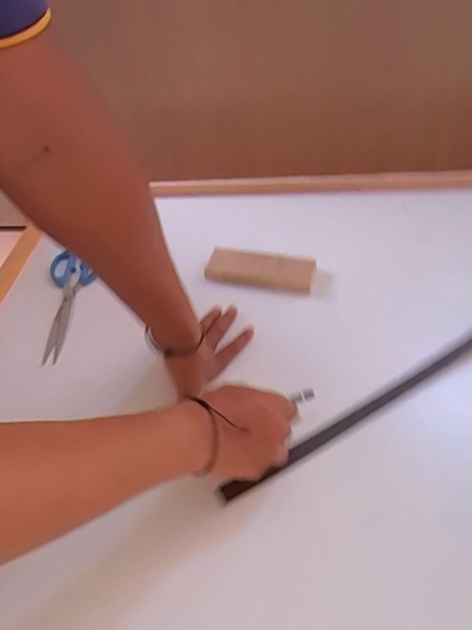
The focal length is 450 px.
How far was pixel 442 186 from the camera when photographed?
2.396 feet

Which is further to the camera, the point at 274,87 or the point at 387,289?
the point at 274,87

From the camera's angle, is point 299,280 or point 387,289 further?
point 387,289

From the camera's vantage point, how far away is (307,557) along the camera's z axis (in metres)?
0.546

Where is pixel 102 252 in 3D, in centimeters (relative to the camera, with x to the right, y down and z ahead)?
(-10.3, -4.8, 35.1)

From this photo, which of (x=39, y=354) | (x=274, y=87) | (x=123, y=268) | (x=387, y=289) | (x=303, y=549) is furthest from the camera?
(x=274, y=87)

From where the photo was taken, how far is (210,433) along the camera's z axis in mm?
362

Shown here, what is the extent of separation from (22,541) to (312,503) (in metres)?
0.399

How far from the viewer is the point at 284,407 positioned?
1.337 feet

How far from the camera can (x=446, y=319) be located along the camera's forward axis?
59.5 centimetres

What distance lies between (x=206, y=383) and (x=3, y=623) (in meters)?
0.345

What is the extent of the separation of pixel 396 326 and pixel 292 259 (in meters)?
0.200

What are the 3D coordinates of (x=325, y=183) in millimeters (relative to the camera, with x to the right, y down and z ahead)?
(150, -220, 763)

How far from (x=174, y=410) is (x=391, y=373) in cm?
43.9

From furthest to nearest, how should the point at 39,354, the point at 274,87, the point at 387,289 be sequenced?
the point at 274,87 > the point at 39,354 > the point at 387,289

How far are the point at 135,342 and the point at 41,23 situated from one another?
0.620m

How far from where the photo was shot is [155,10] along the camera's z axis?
0.948 m

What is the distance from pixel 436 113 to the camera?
776mm

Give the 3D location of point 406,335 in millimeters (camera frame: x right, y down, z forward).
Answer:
(246, 30, 659)

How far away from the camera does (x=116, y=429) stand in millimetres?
310

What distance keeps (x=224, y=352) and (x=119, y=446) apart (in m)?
0.249

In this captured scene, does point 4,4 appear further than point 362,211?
No

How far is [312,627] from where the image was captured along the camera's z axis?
527mm
